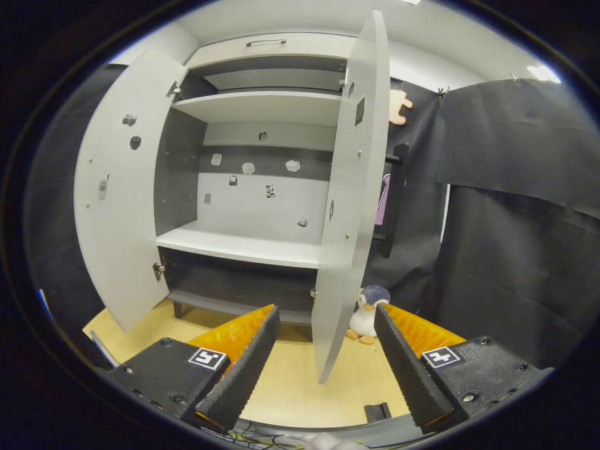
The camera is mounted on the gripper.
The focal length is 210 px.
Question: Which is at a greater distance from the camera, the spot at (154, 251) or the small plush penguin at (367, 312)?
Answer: I'd go with the small plush penguin at (367, 312).

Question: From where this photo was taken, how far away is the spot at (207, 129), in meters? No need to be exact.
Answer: About 0.63 m from the camera.

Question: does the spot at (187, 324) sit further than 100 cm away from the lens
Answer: no

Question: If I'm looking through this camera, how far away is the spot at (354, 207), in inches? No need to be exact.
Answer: I'd say 8 in.

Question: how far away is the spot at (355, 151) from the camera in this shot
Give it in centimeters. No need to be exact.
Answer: About 22 cm from the camera.

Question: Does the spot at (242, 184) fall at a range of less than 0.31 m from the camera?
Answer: no

